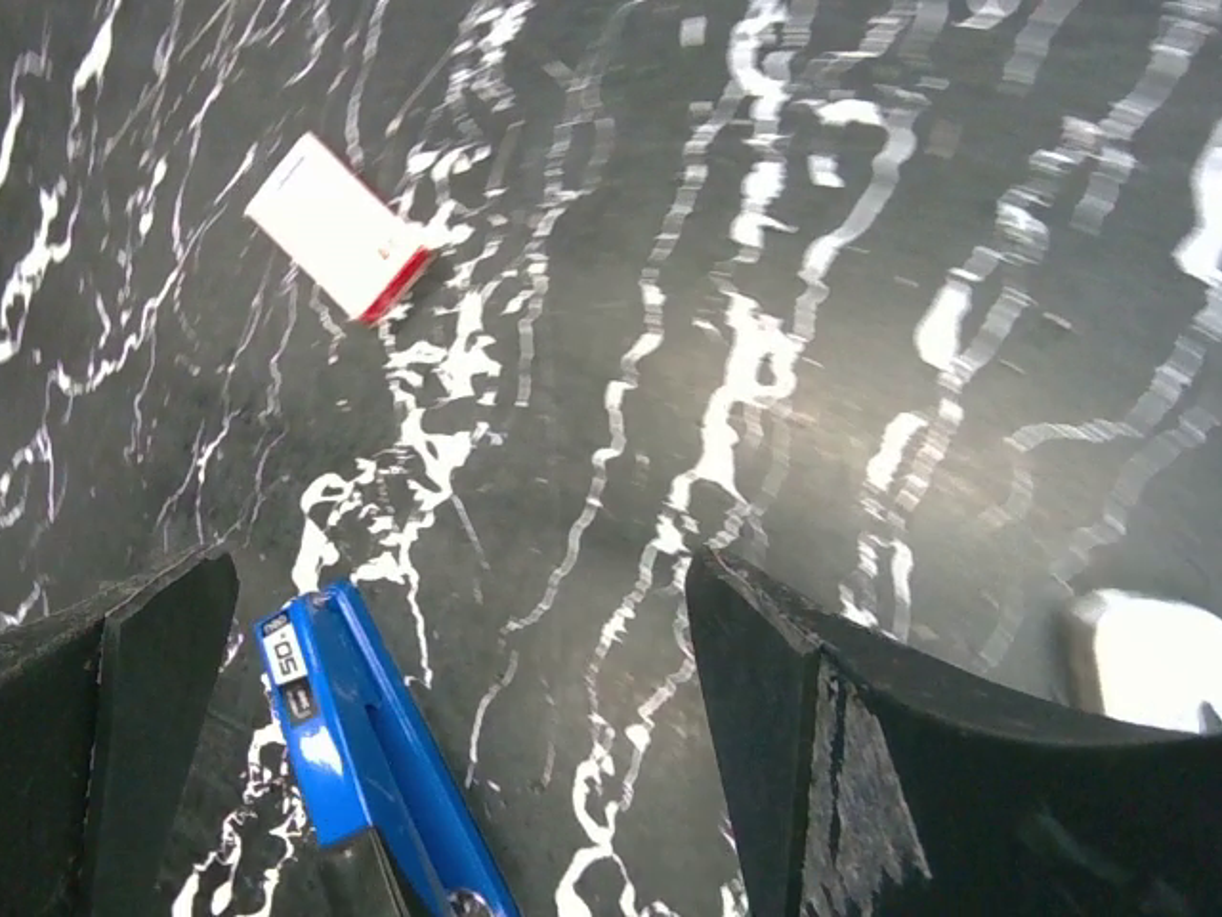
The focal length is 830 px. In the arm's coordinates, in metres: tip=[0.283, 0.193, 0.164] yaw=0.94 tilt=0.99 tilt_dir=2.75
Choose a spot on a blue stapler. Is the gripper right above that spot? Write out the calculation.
Blue stapler: at (409, 864)
Where the gripper would land: (617, 545)
Error right in the image ≈ -0.063 m
Error up in the image ≈ -0.103 m
Image right, in the arm's axes = (cos(yaw), sin(yaw)) = (cos(0.94), sin(0.94)) = (0.590, 0.808)
Image up, in the arm's axes = (-sin(yaw), cos(yaw)) = (-0.808, 0.590)
Move = error right × image right + error up × image up = -0.063 × (0.590, 0.808) + (-0.103) × (-0.808, 0.590) = (0.046, -0.112) m
New position = tip + move = (0.283, 0.193) + (0.046, -0.112) = (0.329, 0.081) m
Length of the move = √(0.046² + (-0.112)²) = 0.121 m
Lined up (within 0.02 m)? 0.121 ≥ 0.02, so no
